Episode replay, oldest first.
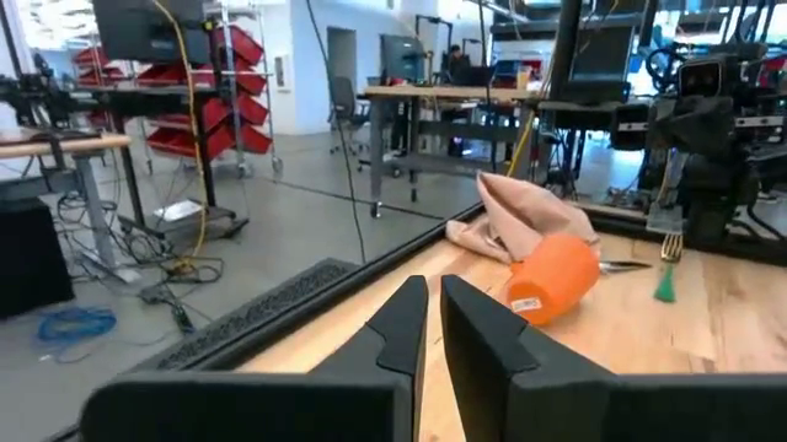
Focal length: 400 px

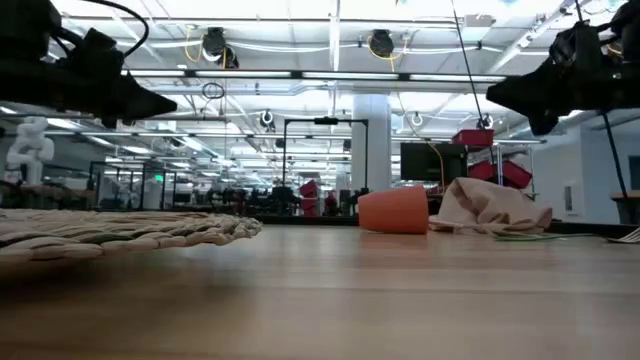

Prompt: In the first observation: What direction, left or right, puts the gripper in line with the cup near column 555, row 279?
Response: right

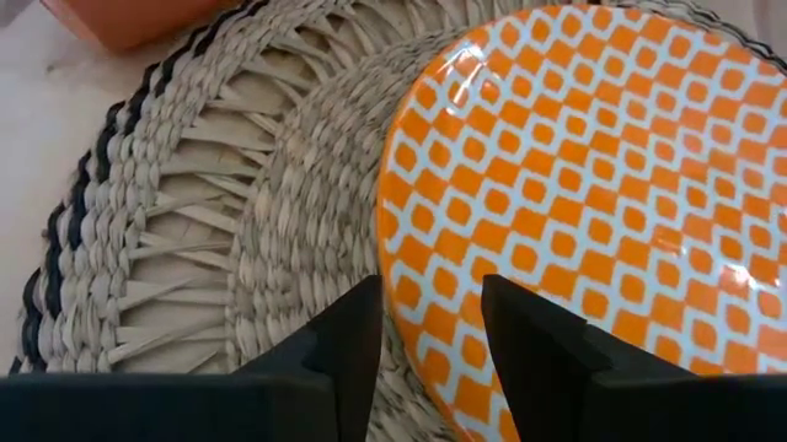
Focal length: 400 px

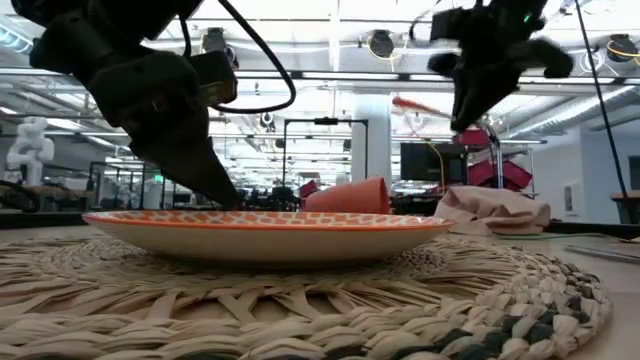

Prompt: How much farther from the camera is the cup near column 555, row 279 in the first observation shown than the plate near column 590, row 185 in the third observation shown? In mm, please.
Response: 244mm

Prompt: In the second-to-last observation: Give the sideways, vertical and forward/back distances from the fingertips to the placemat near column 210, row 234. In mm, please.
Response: left by 80mm, then up by 2mm, then forward by 42mm

